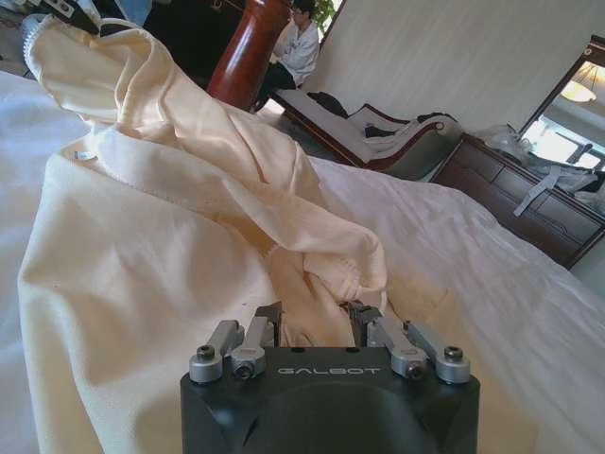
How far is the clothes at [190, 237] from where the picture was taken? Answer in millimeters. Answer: 247
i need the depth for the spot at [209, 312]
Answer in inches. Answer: 9
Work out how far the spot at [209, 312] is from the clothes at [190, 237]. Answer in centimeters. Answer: 5
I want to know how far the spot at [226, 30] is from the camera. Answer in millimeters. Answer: 3138
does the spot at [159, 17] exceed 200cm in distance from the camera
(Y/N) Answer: Y
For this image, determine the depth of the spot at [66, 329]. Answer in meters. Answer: 0.18
